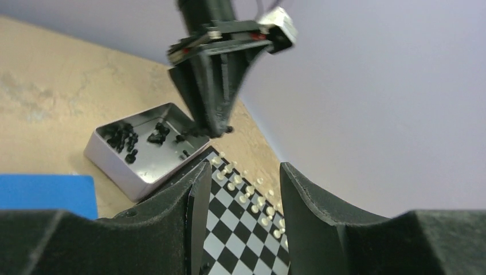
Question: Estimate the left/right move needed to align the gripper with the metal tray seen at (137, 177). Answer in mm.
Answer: 148 millimeters to the left

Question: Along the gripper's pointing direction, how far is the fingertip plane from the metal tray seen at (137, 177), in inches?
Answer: 3.6 inches

